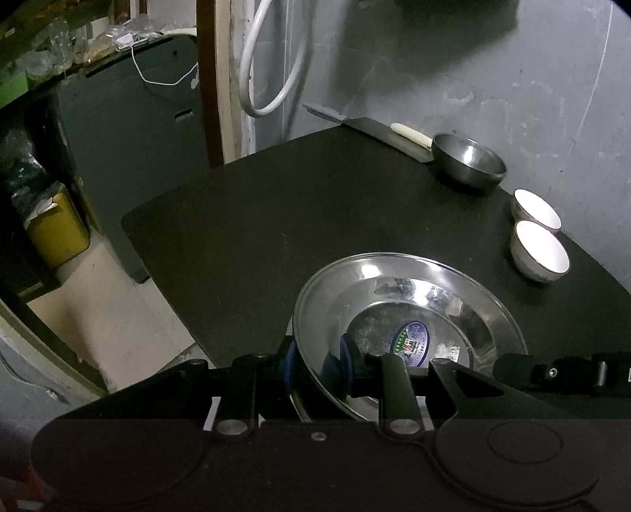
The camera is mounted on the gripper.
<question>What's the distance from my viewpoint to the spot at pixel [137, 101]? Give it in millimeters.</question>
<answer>about 667mm</answer>
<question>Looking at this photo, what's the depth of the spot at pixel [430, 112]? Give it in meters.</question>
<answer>about 0.438m</answer>
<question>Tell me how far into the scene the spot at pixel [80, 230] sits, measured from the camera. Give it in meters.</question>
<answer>about 1.110m</answer>
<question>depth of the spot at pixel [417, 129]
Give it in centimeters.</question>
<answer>about 47.6cm</answer>
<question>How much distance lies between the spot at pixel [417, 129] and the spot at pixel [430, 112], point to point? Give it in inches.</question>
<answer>about 1.8in</answer>
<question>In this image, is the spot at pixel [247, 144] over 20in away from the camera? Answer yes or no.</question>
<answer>yes</answer>
